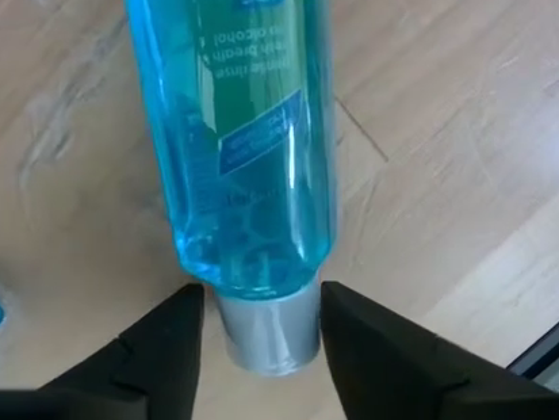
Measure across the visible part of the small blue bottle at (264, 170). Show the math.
Real size ≈ 3.2 cm
Opposite edges: (161, 175), (333, 167)
Size in pixels = √((333 − 161)² + (175 − 167)²) = 172 px
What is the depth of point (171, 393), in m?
0.073
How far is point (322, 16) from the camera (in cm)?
7.4
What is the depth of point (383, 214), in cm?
9.8
